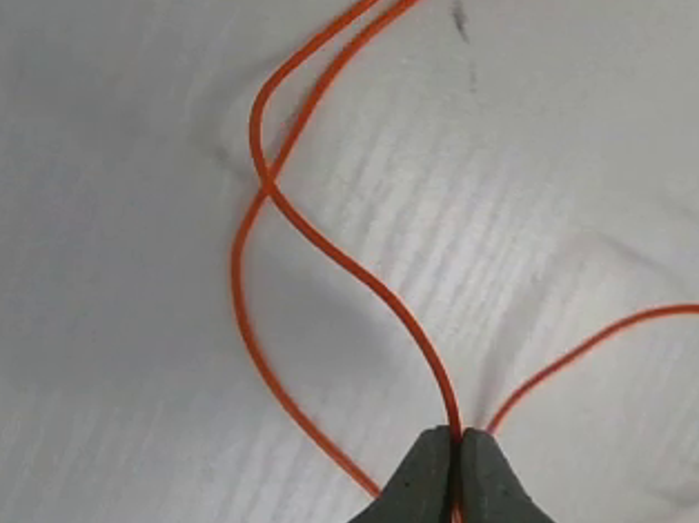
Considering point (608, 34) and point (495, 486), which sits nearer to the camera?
point (495, 486)

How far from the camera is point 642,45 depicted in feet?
0.57

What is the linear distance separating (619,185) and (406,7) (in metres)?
0.06

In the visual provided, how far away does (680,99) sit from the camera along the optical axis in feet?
0.59

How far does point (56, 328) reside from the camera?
0.17 meters

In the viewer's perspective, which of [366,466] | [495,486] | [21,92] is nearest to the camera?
[495,486]

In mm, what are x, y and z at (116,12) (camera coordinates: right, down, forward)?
(-39, -42, 159)

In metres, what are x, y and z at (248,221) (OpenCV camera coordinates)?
(-0.018, -0.007, 0.169)

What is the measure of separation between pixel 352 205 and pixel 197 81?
0.04 m

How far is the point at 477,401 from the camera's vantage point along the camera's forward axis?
0.604 feet

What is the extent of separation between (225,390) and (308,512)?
0.106 feet

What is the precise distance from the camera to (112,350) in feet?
0.56

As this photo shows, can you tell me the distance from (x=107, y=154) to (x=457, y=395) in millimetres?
82

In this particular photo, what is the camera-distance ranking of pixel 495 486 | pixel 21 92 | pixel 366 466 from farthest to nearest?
pixel 366 466 > pixel 21 92 > pixel 495 486

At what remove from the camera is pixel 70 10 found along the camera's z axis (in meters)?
0.16

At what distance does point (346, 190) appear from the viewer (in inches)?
6.74

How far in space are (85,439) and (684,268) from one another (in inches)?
5.09

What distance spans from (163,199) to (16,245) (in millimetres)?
27

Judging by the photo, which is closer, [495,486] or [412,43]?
[495,486]

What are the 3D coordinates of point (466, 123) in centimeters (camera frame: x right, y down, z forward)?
(2.3, -2.7, 17.2)

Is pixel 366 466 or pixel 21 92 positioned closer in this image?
pixel 21 92

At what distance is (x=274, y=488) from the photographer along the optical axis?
0.592ft

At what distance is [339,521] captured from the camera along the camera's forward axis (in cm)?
18.4
